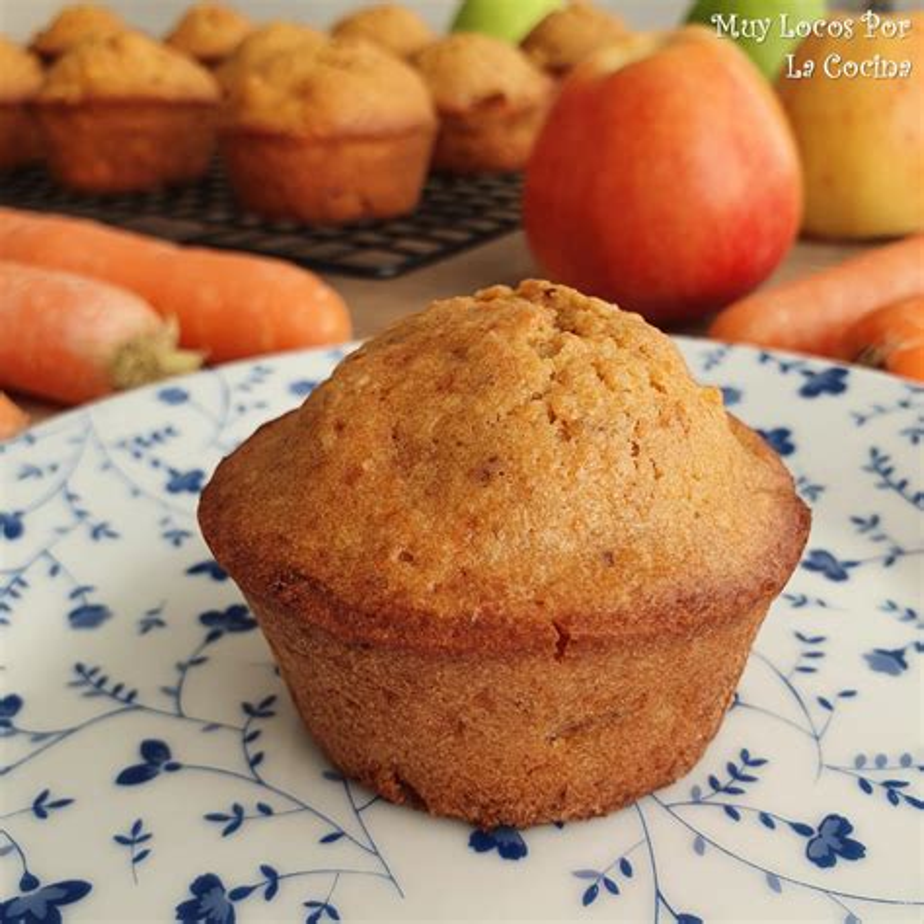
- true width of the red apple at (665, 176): 74 mm.
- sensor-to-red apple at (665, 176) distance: 458 mm.
